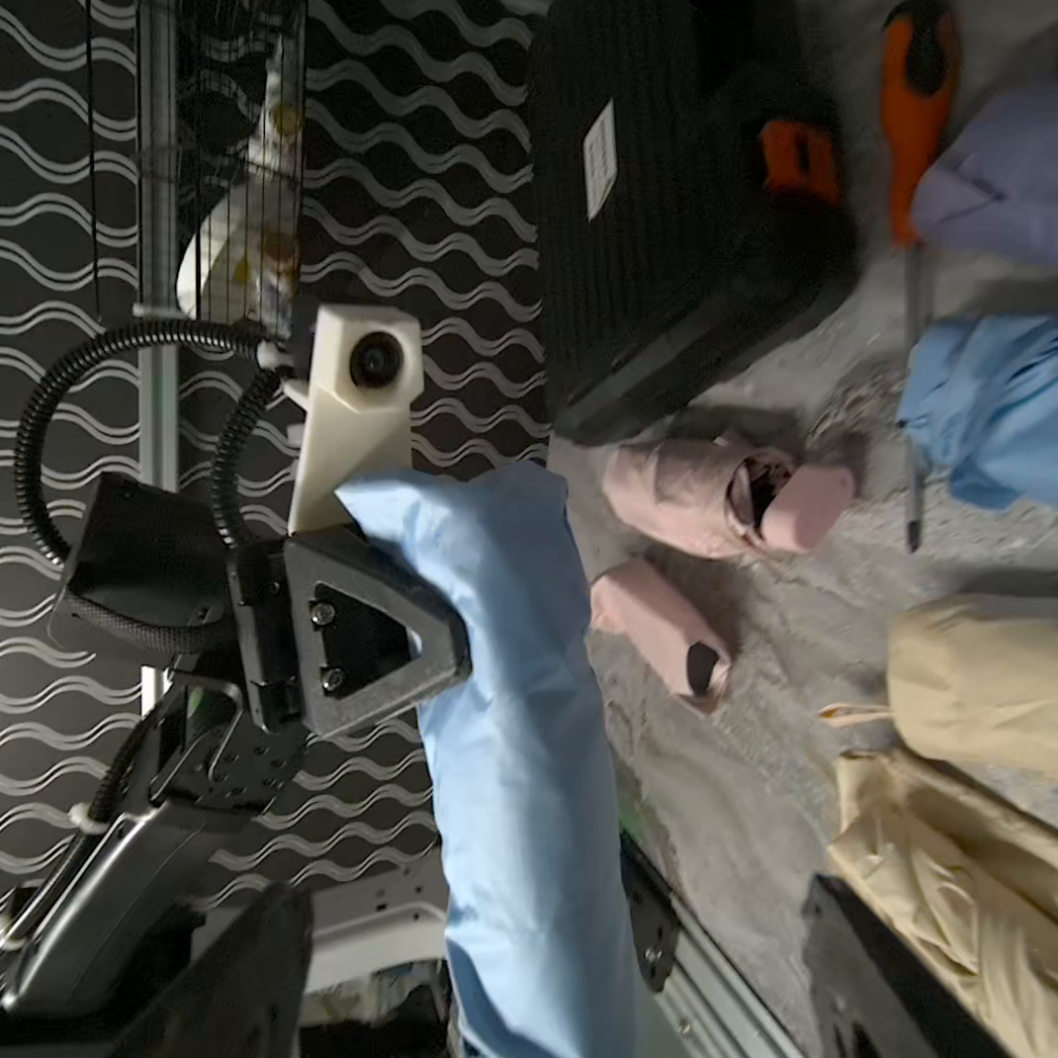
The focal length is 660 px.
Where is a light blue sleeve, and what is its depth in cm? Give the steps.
Position in the image: (543, 966)
Endpoints: (433, 803), (612, 762)
Apparent span = sqrt((612 - 433)^2 + (803 - 762)^2) = 184 px
Real span: about 5.9 cm
Depth = focal length * real span / apparent span = 660 * 5.9 / 184 = 21.2 cm
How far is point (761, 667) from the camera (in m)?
0.452
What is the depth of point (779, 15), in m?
0.380
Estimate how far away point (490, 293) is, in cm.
74.6
